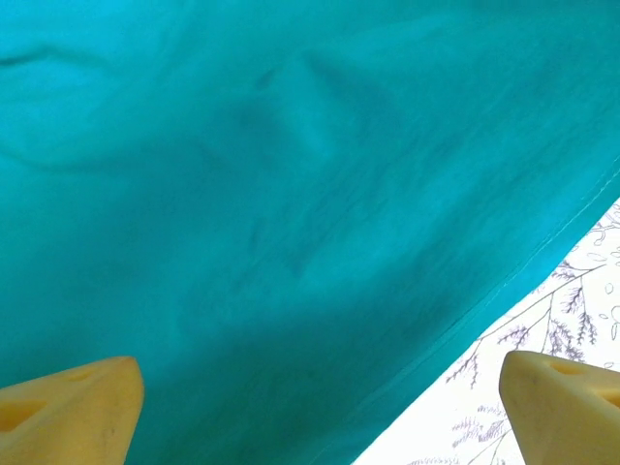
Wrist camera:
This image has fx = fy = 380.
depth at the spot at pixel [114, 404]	8.3 centimetres
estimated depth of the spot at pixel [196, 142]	19.0 centimetres
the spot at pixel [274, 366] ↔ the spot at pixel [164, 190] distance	9.9 centimetres
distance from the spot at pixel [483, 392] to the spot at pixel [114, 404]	15.8 centimetres
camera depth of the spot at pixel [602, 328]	19.0 centimetres
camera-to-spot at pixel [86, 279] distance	16.9 centimetres
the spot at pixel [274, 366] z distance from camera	16.4 centimetres
